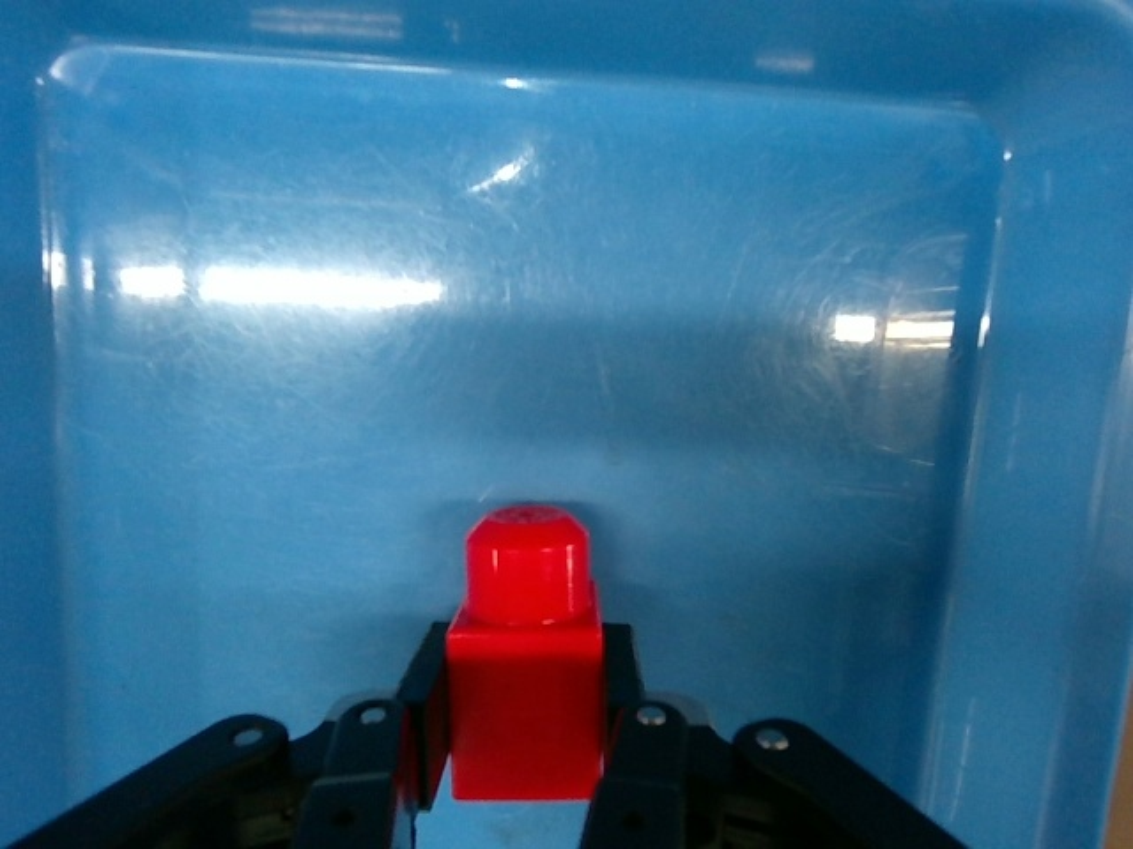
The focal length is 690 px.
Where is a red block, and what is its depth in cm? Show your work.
Pixel: (526, 664)
Opposite edges: (447, 653), (602, 653)
Apparent size = 602 - 447 = 155 px
True size ≈ 3.1 cm
Depth = focal length * true size / apparent size = 690 * 3.1 / 155 = 13.8 cm
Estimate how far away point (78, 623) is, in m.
0.16
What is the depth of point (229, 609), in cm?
16.3
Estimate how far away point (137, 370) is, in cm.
15.4
